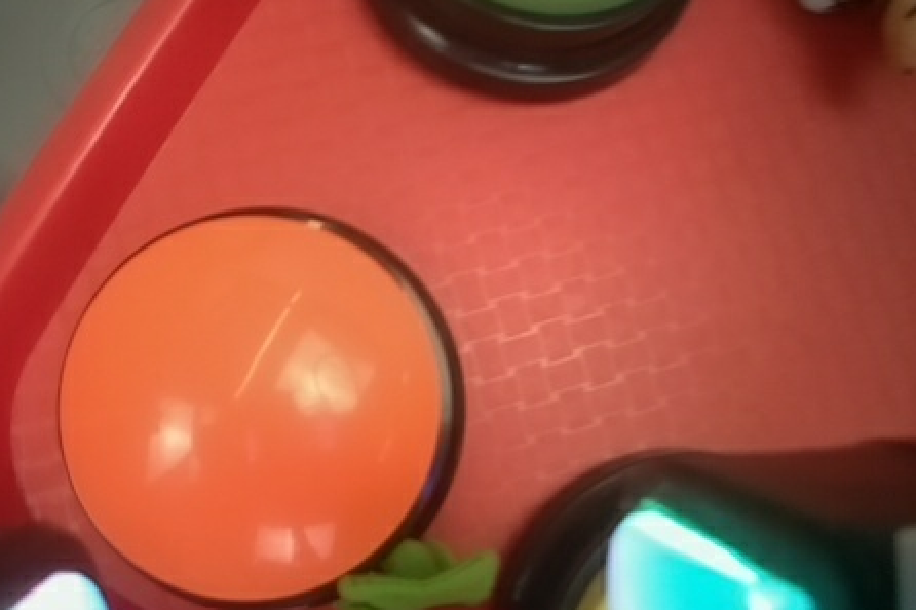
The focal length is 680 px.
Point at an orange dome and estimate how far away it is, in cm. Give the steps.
Pixel: (253, 407)
Opposite edges: (144, 249), (371, 561)
Size in the image = √((371 − 144)² + (561 − 249)²) = 386 px
Physical size ≈ 7.1 cm
Distance = focal length × physical size ÷ size in the image = 680 × 7.1 ÷ 386 = 12.5 cm
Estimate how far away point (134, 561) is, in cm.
11.9
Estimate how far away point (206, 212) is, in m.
0.163
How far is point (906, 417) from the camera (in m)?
0.161
